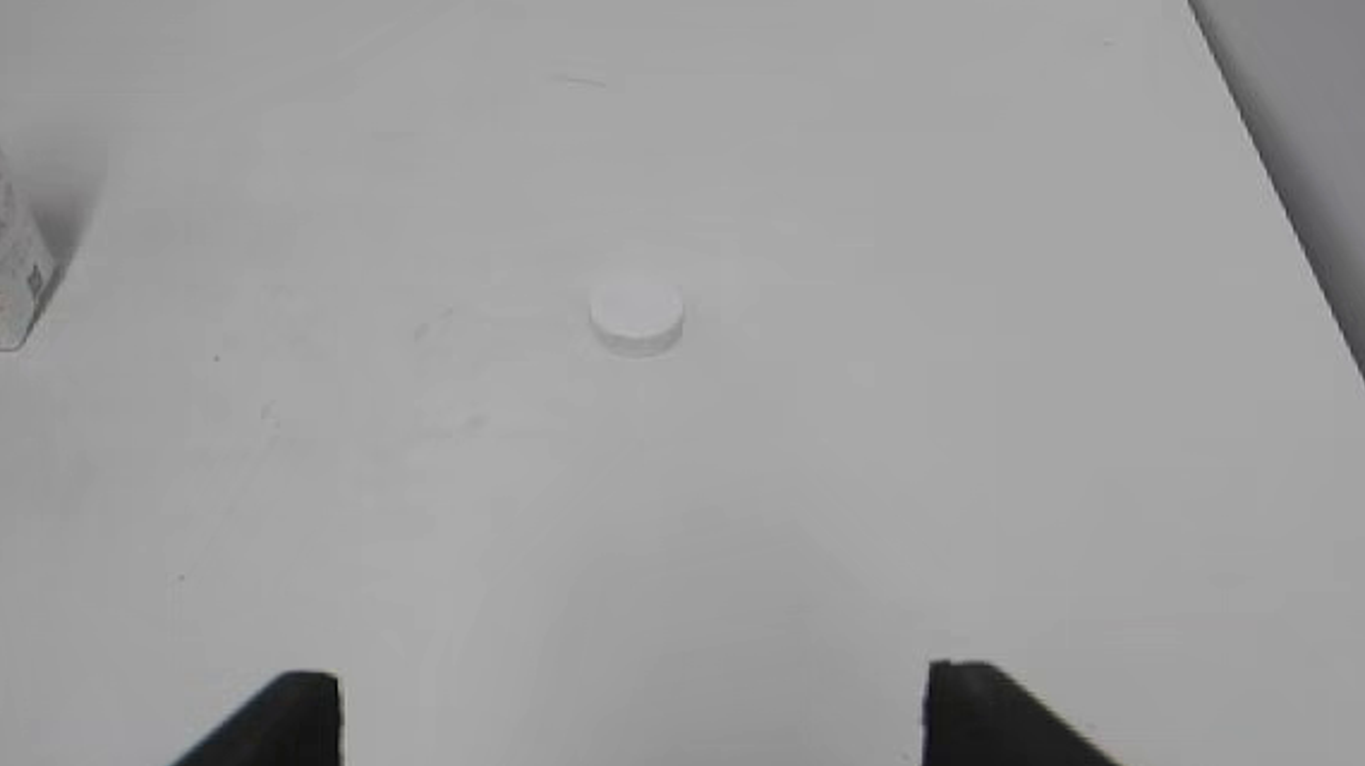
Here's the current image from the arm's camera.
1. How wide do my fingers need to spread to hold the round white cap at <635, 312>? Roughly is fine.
0.04 m
